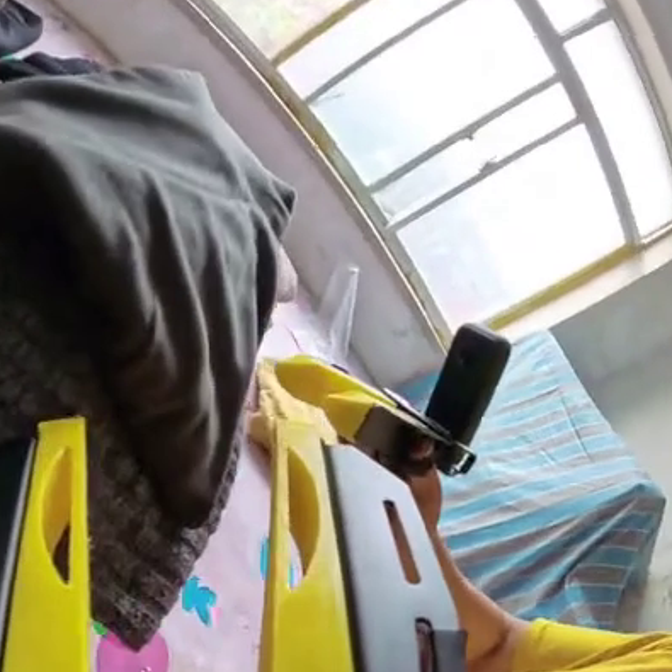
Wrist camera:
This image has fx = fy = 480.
> Using depth, how far is the surface at (466,121) from the surface at (126,38)? No need to be exact.
approximately 6 ft
> I'm trying to tell which is farther from the camera, the surface at (370,291) or the surface at (126,38).
the surface at (370,291)
> Not the pixel distance, the real one: how far is the surface at (538,208) from the surface at (182,14)? No need to be exact.
approximately 7 ft
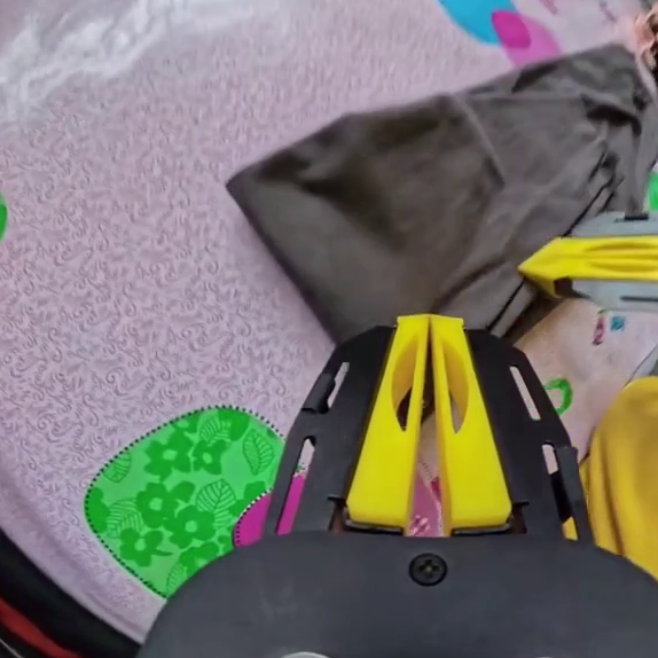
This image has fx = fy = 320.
> I'm trying to tell which is farther from the camera, the surface at (172,230) or the surface at (574,400).
the surface at (574,400)
> Not the pixel distance, the real one: how far is the surface at (597,124) from the surface at (574,400)? No need to be exact.
approximately 1 ft
